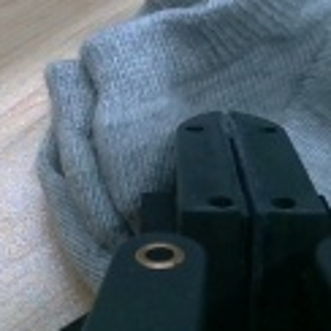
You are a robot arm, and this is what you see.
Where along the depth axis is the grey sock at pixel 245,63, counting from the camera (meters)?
approx. 0.095 meters
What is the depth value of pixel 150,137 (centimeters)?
approx. 9.0 centimeters
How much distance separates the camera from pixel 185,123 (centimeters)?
approx. 8.8 centimeters
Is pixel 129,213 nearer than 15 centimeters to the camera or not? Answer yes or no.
yes
